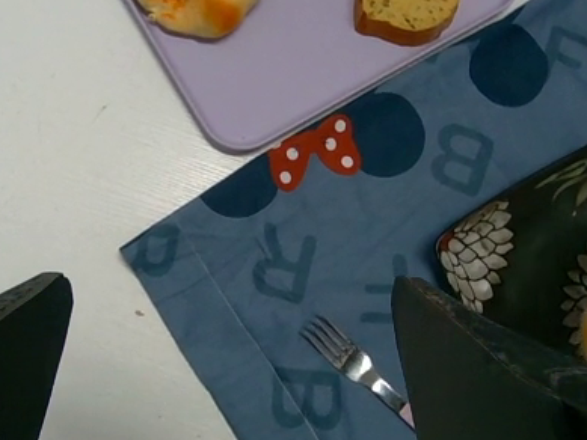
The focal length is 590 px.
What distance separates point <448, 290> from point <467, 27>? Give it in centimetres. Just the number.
22.5
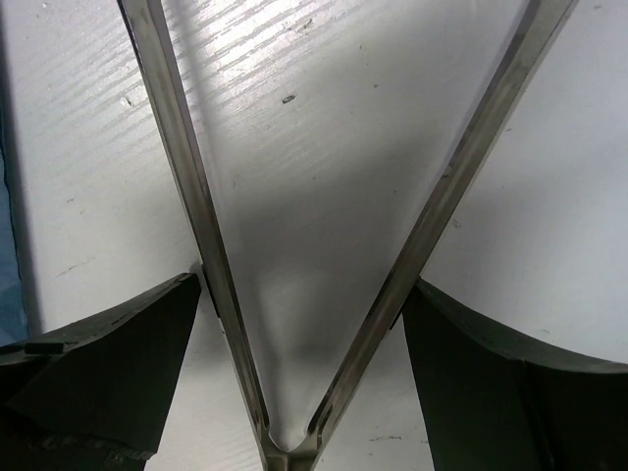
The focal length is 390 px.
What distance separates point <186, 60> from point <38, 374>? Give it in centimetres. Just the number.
9.6
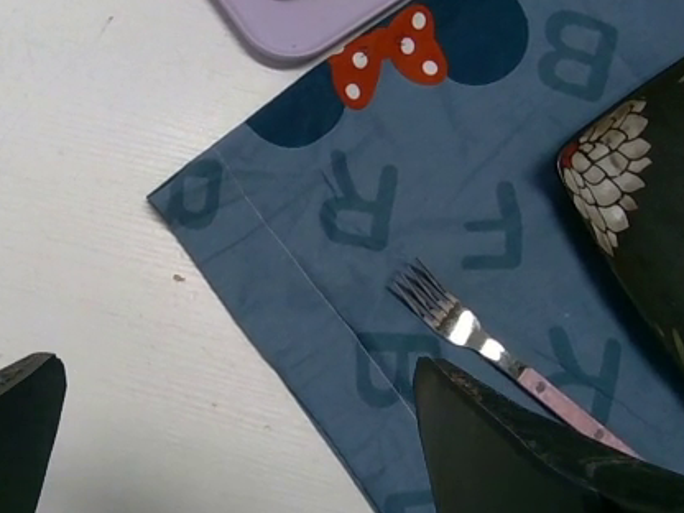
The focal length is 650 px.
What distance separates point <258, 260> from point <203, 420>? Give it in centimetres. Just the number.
10.2
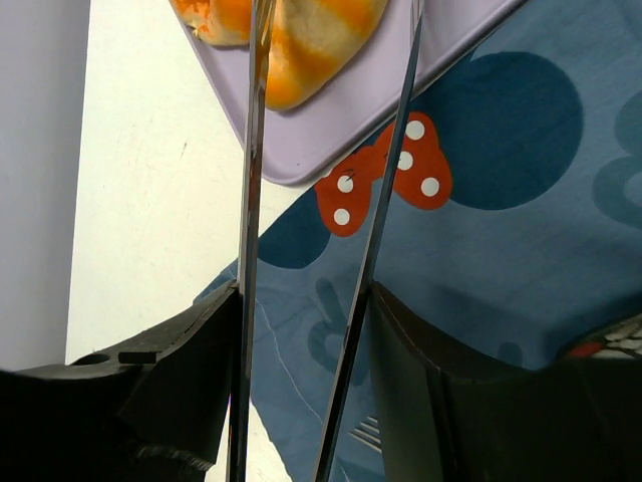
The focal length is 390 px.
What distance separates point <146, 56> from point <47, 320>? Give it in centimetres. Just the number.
34.0
